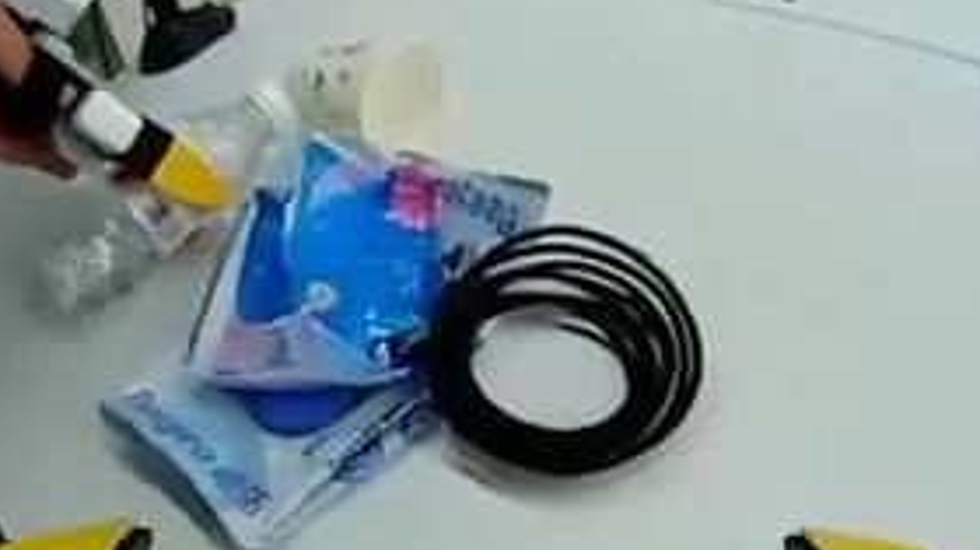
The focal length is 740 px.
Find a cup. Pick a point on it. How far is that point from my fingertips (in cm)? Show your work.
Where the fingertips would meet: pixel (511, 486), depth ≈ 12.8 cm
Cup: pixel (379, 92), depth ≈ 41.8 cm
Ahead = object depth − fingertip depth = 41.8 − 12.8 = 29.0 cm
Right of the fingertips ≈ -5.1 cm
Down from the fingertips ≈ -10.8 cm
Distance = √(ahead² + right² + down²) = √(29.0² + (-5.1)² + (-10.8)²) = 31.4 cm
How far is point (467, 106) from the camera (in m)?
0.478
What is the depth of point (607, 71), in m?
0.478
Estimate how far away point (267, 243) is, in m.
0.351
